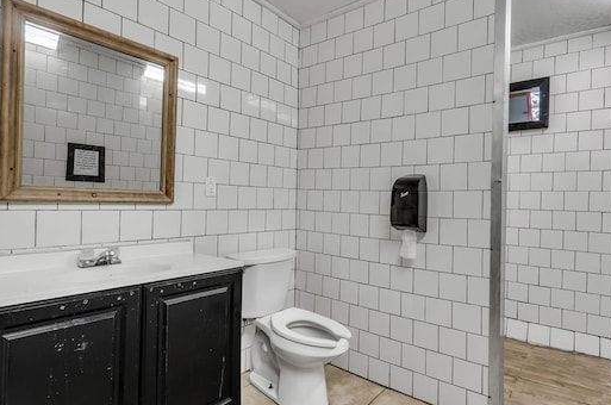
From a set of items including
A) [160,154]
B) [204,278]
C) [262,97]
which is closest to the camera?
[204,278]

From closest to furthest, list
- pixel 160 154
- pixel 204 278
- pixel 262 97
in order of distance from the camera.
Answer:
pixel 204 278
pixel 160 154
pixel 262 97

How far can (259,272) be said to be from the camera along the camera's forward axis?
7.05 feet

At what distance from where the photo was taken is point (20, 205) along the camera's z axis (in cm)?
154

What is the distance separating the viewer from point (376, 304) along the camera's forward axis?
2.36m

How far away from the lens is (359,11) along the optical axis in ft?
8.07

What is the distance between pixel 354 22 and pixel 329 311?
78.1 inches

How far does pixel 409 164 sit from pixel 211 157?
3.88 ft

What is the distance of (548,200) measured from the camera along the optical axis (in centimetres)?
289

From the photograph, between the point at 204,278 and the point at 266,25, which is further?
the point at 266,25

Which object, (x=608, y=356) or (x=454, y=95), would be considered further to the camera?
(x=608, y=356)

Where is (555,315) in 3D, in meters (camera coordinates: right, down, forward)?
(1.96, 0.88, 2.84)

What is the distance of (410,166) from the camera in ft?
7.29

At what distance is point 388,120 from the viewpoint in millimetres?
2317

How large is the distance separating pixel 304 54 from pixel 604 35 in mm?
2235

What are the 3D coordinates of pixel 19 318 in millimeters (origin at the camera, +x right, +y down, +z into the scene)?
(-856, 349, 1160)

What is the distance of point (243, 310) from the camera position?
2161mm

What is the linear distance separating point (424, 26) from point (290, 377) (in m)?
2.15

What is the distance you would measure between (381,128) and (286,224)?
968mm

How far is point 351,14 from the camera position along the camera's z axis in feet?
8.19

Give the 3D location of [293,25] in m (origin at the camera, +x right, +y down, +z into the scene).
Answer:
(-0.08, -1.30, 2.74)

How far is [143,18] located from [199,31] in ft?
1.07

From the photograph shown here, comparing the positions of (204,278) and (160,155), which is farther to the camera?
(160,155)
